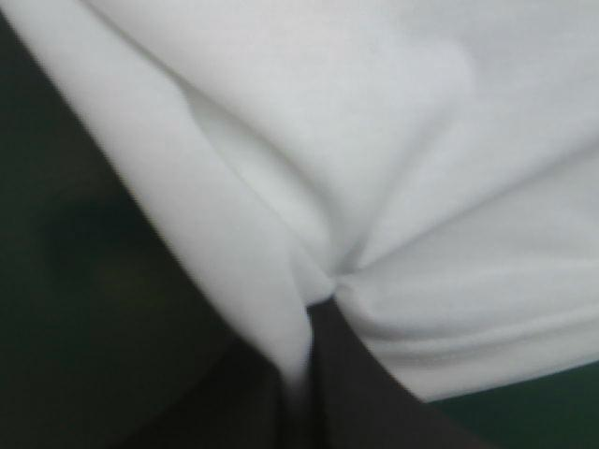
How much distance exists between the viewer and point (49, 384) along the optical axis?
0.401 feet

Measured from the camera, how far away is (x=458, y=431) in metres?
0.062

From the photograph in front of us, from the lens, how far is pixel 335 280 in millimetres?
117

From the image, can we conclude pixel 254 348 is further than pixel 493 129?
No

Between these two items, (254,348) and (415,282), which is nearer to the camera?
(254,348)

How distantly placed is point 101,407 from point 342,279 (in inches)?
2.91

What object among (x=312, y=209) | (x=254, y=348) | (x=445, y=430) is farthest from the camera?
(x=312, y=209)

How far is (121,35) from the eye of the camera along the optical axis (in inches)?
3.82

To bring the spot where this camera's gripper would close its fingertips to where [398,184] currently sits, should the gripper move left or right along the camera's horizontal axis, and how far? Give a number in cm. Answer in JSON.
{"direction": "right", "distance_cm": 2.3}

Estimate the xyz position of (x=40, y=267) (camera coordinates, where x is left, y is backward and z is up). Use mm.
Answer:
(61, -112, -16)

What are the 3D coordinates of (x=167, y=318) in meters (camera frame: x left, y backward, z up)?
(0.033, -0.119, -0.030)

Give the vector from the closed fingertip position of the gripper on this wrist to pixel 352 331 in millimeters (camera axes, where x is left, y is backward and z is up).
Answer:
(-10, 26, 5)

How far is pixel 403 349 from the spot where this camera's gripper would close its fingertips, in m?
0.029

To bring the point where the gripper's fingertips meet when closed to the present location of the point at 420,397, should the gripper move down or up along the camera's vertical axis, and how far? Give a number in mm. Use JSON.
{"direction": "down", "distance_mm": 24}

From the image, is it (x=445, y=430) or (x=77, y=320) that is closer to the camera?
(x=445, y=430)

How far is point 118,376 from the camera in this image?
12.3 cm

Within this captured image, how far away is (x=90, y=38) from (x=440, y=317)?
0.344 ft

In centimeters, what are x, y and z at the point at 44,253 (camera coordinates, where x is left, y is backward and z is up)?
(6.0, -11.1, -1.2)

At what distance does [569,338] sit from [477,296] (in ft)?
0.109

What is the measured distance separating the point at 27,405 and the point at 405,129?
0.397 ft

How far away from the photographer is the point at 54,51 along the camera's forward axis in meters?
0.095

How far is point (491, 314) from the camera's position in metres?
0.124

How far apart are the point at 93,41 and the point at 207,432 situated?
7.8 cm

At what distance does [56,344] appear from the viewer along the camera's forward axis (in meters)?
0.119

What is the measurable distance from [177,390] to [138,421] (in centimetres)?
1.5

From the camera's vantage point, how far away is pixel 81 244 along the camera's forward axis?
4.39 inches

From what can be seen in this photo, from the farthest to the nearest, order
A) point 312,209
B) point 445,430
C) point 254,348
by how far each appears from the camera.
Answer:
point 312,209 > point 254,348 > point 445,430
